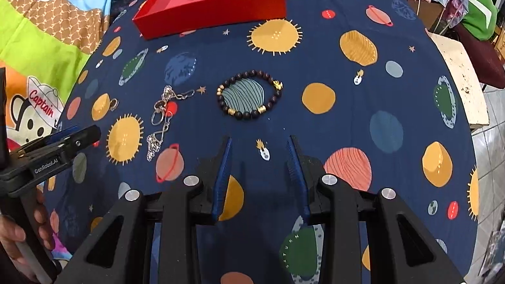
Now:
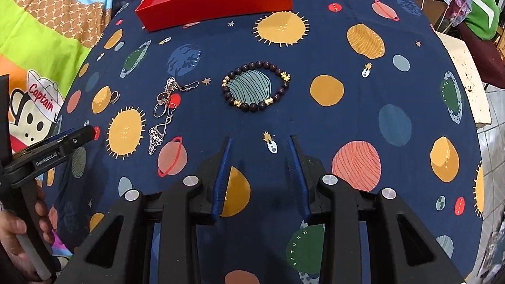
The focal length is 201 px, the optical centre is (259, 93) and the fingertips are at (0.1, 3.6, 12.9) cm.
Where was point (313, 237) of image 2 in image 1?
[306, 240]
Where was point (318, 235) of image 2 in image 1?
[311, 238]
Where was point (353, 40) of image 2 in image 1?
[345, 47]
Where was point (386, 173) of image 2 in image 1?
[377, 179]
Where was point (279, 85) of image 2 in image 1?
[272, 94]
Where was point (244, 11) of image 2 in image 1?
[239, 20]
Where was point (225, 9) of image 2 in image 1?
[220, 17]
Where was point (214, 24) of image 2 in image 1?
[210, 32]
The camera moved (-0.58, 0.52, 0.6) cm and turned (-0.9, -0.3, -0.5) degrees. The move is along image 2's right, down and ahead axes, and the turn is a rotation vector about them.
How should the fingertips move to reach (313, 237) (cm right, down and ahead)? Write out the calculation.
Same point in image 1: (306, 240)
Lens distortion: too large to triangulate
Depth ≈ 12.5 cm
Right of the camera ≈ 4.3 cm
Down from the camera ≈ 11.4 cm
Offset = (right, down, depth) - fingertips = (4.3, 11.4, 12.5) - (0.1, 3.6, 12.9) = (4.2, 7.8, -0.4) cm
Would closing now pinch that exact spot? no
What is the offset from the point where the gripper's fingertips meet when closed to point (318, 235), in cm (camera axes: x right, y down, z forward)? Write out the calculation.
Same point in image 1: (311, 238)
Lens distortion: too large to triangulate
Depth ≈ 12.5 cm
Right of the camera ≈ 4.7 cm
Down from the camera ≈ 11.3 cm
Offset = (right, down, depth) - fingertips = (4.7, 11.3, 12.5) - (0.1, 3.6, 12.9) = (4.6, 7.7, -0.4) cm
Would closing now pinch that exact spot? no
